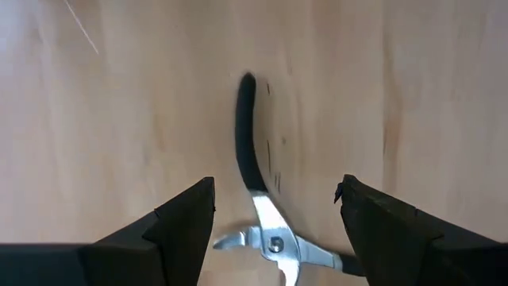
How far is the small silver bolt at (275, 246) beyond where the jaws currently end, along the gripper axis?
about 4.6 cm

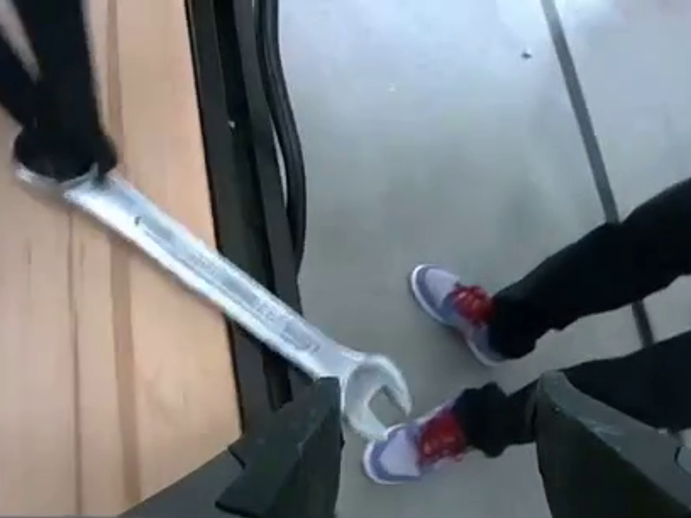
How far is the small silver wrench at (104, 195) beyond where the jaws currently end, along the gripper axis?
about 3.0 cm

